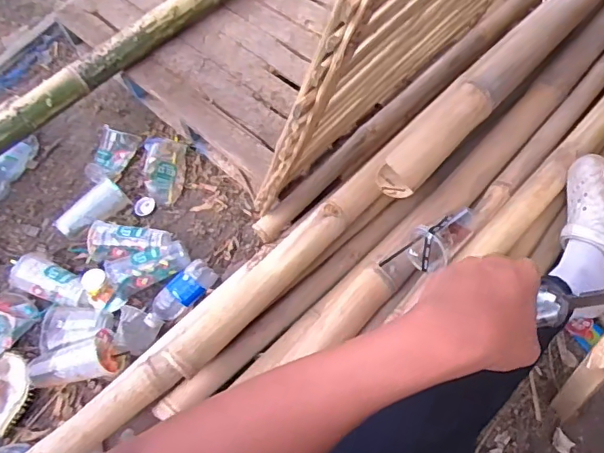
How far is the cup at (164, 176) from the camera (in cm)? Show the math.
Edge pixels: (167, 138), (160, 206)
Physical size ~ 16.7 cm
Size in the image = sqrt((167 - 160)**2 + (206 - 138)**2) = 68 px
Focal length ~ 510 px
Distance = focal length * physical size / size in the image = 510 * 16.7 / 68 = 125.2 cm
